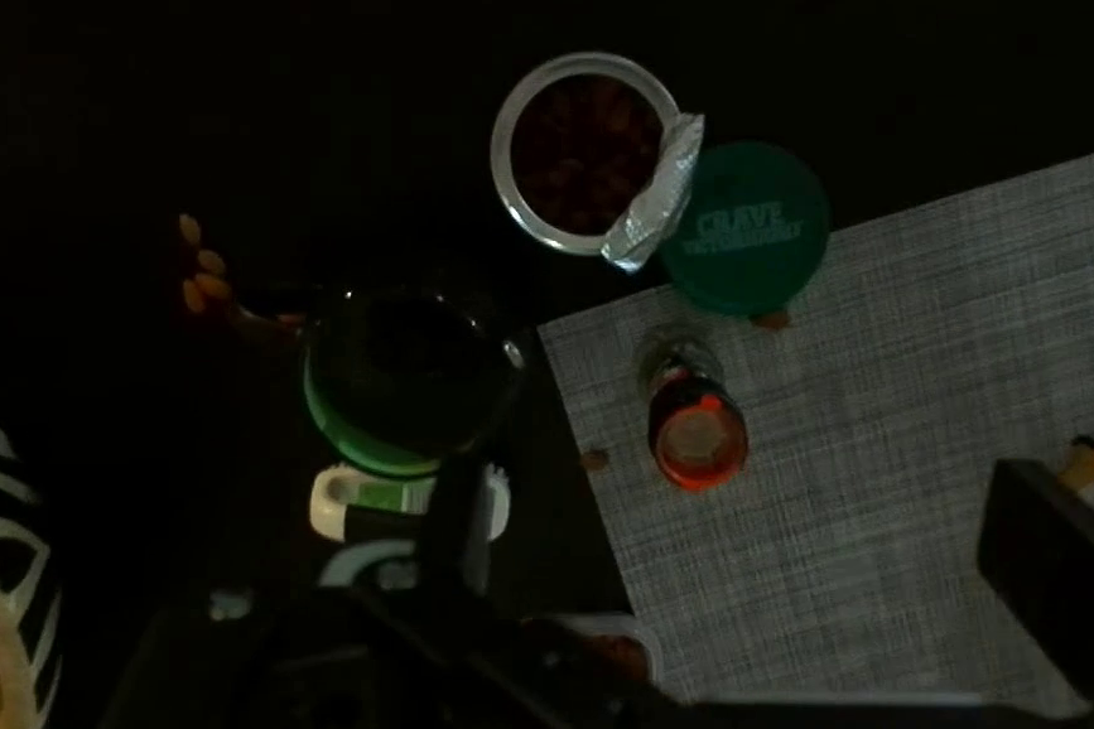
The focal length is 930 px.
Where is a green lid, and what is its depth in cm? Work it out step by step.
Position in the image: (747, 226)
Edges: (714, 312), (787, 152)
Apparent size = √((787 - 714)² + (312 - 152)²) = 176 px
True size ≈ 8.7 cm
Depth = focal length · true size / apparent size = 930 · 8.7 / 176 = 46.0 cm
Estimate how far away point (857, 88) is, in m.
0.446
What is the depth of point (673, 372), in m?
0.427
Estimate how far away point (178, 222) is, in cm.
47.7
